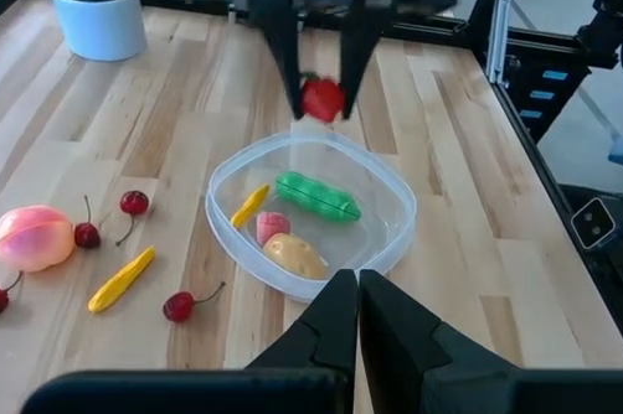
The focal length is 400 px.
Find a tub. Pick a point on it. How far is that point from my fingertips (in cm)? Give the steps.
Where the fingertips would meet: pixel (364, 291), depth ≈ 11.0 cm
Tub: pixel (389, 193), depth ≈ 44.7 cm
Ahead = object depth − fingertip depth = 44.7 − 11.0 = 33.7 cm
Right of the fingertips ≈ 5.9 cm
Down from the fingertips ≈ -4.9 cm
Total distance = √(ahead² + right² + down²) = √(33.7² + 5.9² + (-4.9)²) = 34.6 cm
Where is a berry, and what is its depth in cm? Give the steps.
Position in the image: (322, 98)
Opposite edges: (302, 97), (344, 97)
Apparent size = 344 − 302 = 42 px
Physical size ≈ 2.8 cm
Distance from the camera = focal length × physical size / apparent size = 400 × 2.8 / 42 = 26.7 cm
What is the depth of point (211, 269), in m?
0.356
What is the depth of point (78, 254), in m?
0.345
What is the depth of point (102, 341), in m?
0.303
